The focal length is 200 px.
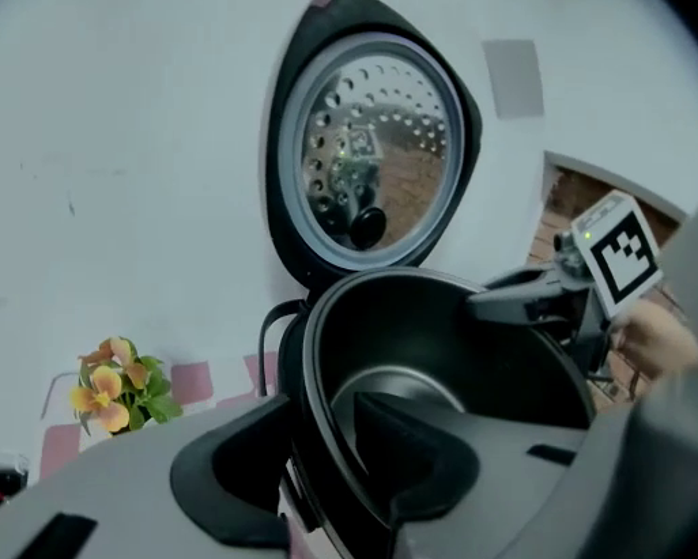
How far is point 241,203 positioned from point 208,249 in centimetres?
7.3

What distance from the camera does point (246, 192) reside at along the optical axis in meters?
0.231

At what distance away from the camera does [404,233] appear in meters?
0.261

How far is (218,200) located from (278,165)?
140mm

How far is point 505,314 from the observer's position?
0.173 metres

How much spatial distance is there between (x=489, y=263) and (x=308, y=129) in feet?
2.044

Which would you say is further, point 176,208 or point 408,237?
point 408,237

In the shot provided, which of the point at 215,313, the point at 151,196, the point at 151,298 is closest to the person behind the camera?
the point at 151,196

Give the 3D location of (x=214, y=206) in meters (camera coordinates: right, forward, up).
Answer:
(-0.159, 0.211, 0.093)

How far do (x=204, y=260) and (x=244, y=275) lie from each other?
2.36 inches

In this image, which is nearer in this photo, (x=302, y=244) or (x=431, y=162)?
(x=302, y=244)

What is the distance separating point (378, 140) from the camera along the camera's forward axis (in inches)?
6.72

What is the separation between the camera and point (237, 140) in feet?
0.647

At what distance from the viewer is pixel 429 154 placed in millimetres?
213

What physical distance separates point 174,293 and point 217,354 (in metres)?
0.135

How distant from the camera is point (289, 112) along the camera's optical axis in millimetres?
111

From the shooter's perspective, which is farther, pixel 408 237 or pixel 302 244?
pixel 408 237

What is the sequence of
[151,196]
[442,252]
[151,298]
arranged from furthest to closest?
[442,252]
[151,298]
[151,196]

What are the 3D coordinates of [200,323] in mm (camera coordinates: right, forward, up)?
(-221, 255, -62)

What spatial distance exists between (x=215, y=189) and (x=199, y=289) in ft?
0.440

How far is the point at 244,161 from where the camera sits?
21.3 cm

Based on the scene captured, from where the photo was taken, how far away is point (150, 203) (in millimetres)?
163

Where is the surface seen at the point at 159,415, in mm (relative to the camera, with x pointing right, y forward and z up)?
(-183, 124, -131)
